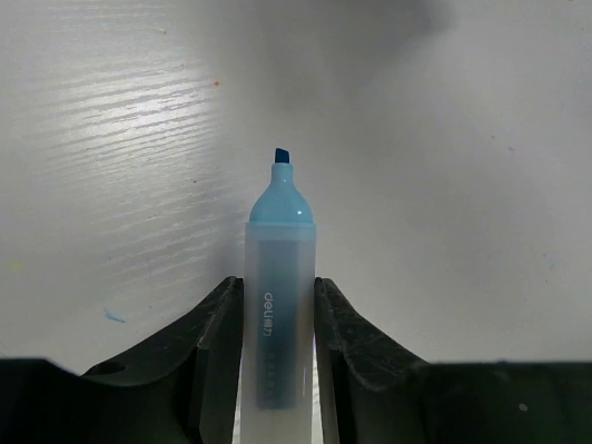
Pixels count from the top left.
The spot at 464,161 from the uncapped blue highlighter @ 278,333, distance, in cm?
15.4 centimetres.
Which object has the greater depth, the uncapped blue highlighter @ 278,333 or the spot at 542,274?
The spot at 542,274.
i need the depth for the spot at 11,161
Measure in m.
0.143 metres.
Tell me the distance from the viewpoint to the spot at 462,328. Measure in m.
0.222 metres.
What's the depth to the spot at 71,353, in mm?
144 millimetres.
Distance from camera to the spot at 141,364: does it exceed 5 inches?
Nope.
